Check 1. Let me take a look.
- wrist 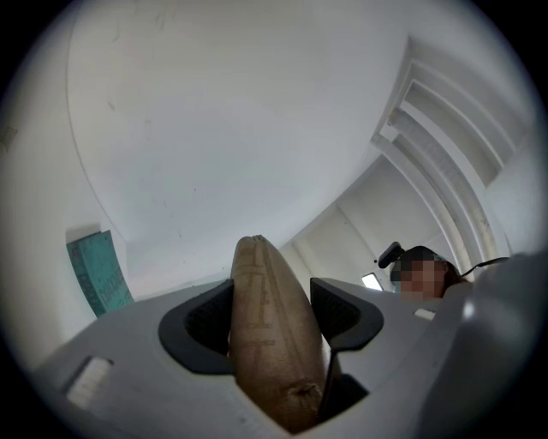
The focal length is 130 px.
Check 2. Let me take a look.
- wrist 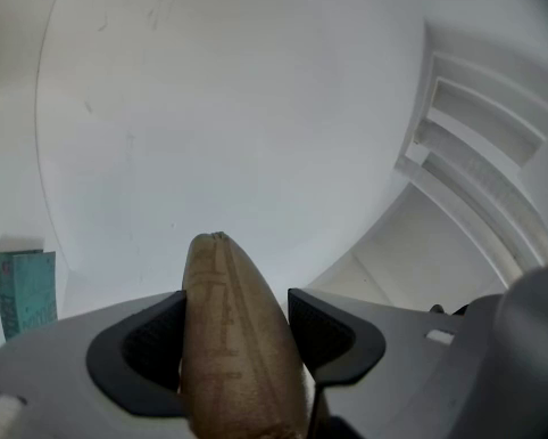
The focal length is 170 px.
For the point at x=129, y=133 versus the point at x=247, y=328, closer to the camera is the point at x=247, y=328.
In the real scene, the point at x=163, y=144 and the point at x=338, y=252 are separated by 145.1 cm, point to point.
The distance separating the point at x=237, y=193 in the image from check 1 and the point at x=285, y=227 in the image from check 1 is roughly 92.9 cm.
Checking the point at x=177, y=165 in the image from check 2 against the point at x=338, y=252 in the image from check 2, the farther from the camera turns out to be the point at x=338, y=252 in the image from check 2.
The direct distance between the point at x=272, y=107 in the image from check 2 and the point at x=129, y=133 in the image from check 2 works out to 29.6 cm.
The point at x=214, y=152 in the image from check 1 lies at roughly 33.6 cm from the camera.
